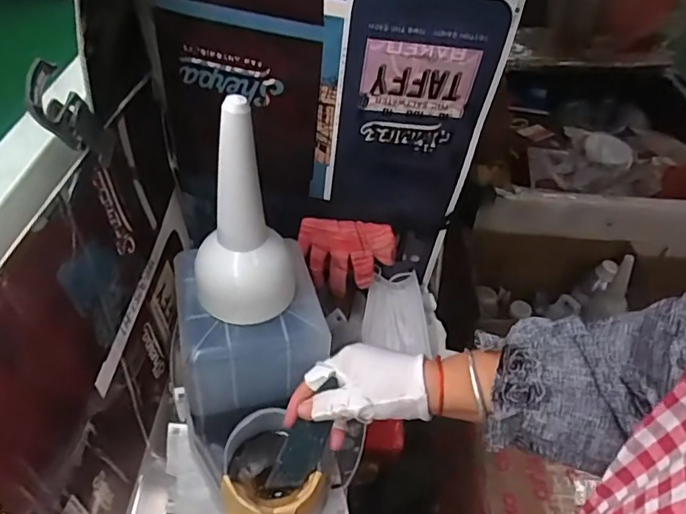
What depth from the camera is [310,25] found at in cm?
46.3

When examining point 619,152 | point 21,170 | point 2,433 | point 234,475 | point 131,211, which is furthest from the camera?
point 619,152

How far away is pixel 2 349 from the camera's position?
35.4 cm

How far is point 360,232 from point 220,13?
10.92 inches

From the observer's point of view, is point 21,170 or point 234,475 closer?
point 21,170

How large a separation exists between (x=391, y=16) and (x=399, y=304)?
36.4 centimetres

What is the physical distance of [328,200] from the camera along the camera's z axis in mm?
620

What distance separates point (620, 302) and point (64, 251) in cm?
130.6

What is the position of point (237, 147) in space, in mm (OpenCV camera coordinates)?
(-78, -81, 389)

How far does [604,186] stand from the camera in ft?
4.995

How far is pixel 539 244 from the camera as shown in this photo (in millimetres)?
1422

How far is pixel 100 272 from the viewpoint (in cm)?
48.0

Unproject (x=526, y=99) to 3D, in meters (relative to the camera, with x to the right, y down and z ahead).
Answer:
(0.623, -0.535, 1.789)

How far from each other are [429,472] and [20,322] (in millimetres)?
1006

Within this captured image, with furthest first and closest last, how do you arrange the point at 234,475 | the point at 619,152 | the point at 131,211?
the point at 619,152 → the point at 131,211 → the point at 234,475

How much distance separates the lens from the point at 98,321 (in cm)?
47.6

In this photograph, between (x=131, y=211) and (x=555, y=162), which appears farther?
(x=555, y=162)

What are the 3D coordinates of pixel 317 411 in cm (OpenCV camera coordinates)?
(-2.1, 12.8, 43.4)

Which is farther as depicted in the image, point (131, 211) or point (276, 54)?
point (131, 211)

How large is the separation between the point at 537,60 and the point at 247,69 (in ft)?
5.401

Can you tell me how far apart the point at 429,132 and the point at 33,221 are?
368 millimetres

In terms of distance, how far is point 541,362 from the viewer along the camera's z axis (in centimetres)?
40.2

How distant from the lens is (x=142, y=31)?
0.513 meters
